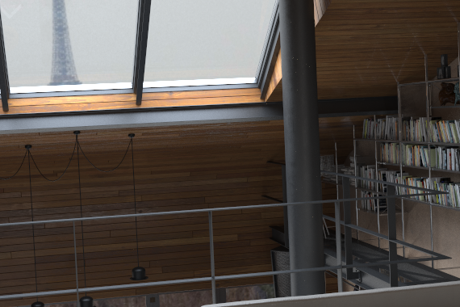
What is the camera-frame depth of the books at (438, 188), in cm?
682.5
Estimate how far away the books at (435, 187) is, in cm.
687.2
